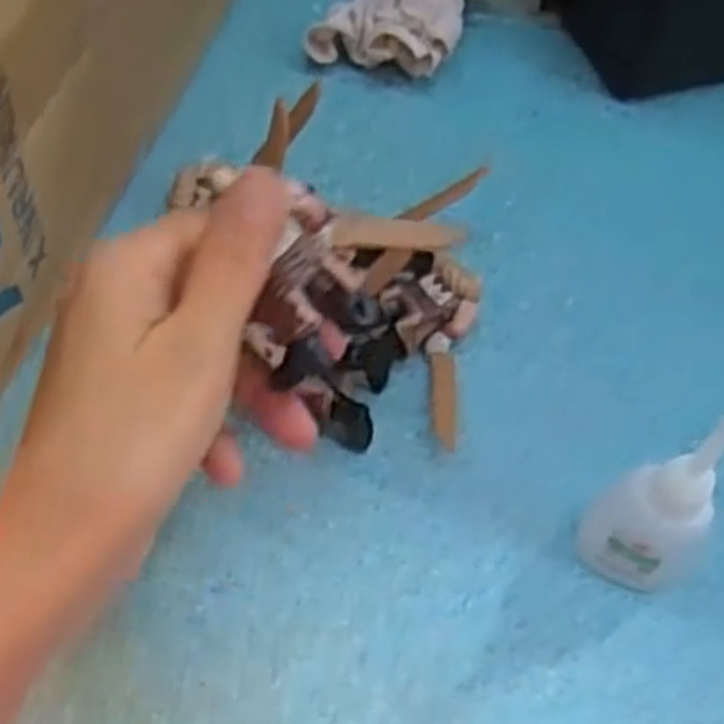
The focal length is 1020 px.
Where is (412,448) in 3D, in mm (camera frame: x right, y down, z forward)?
(18, 31, 360)

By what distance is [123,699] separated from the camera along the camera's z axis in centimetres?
30.5

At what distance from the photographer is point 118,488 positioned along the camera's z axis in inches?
8.95

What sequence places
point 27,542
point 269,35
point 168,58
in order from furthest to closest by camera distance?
1. point 269,35
2. point 168,58
3. point 27,542

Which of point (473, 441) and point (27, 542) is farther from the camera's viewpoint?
point (473, 441)

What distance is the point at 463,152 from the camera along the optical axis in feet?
1.418

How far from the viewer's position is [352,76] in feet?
1.462

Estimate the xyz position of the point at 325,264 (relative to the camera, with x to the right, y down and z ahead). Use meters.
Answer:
(-0.010, -0.027, 0.278)

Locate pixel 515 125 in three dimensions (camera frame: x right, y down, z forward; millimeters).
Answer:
(65, -101, 441)

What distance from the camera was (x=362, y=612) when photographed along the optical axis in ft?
1.070

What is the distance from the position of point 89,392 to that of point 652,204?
10.72 inches

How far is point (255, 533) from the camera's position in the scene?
0.338 meters

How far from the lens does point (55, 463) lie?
228 millimetres

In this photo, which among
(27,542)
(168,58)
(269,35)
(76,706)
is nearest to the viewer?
(27,542)

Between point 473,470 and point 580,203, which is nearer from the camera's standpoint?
point 473,470

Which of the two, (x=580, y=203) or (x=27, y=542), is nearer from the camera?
(x=27, y=542)

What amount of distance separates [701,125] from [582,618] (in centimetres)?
23.1

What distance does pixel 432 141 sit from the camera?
43.4 centimetres

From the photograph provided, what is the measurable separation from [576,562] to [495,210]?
0.488 feet

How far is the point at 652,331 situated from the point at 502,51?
0.494 ft

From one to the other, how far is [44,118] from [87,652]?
17.0cm

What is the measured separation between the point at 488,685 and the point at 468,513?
0.189 ft

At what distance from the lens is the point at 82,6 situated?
0.316 meters
